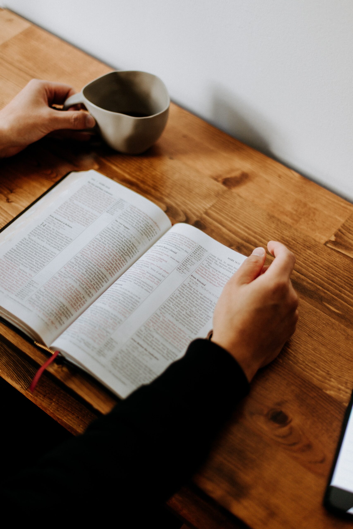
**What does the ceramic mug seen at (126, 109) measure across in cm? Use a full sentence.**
A gripper closing on the ceramic mug seen at (126, 109) needs an opening of about 9.3 cm.

